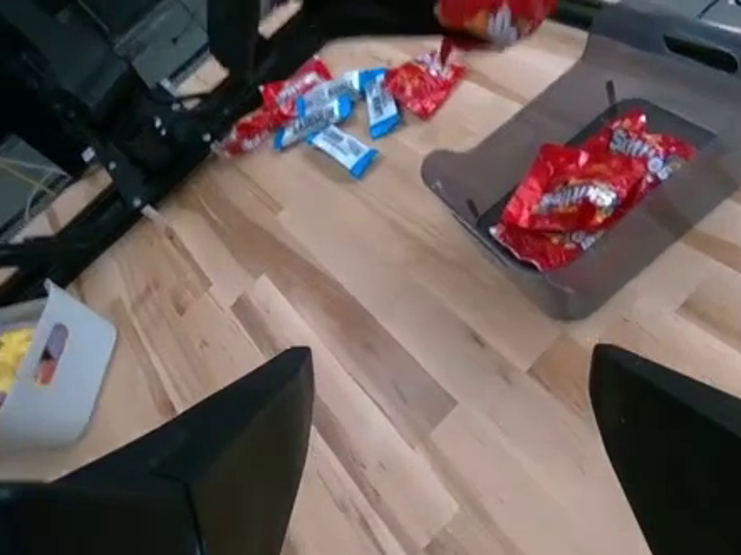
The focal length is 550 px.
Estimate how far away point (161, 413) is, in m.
0.467
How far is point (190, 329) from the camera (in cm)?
50.5
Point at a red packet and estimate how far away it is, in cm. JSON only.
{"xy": [421, 81], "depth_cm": 52.6}
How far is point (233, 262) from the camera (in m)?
0.528
